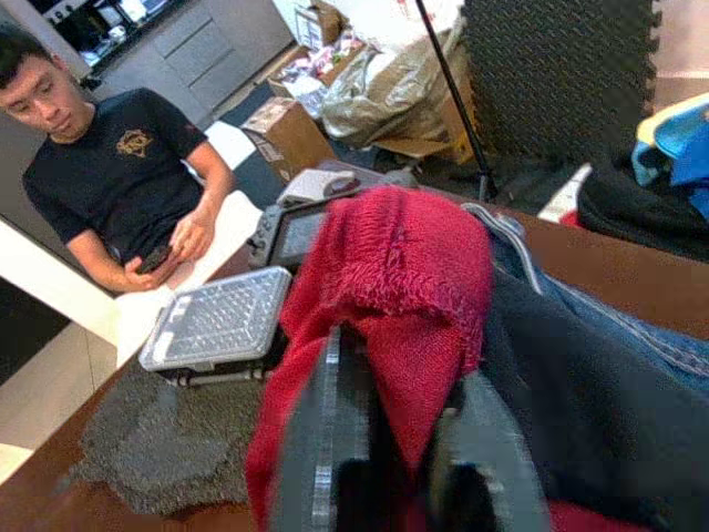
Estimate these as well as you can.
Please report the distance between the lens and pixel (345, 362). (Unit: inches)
2.9 inches
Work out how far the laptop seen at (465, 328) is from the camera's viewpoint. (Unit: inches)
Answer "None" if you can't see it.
None
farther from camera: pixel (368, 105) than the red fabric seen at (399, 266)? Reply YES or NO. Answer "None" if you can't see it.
YES
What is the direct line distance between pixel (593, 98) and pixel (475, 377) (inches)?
50.8 inches
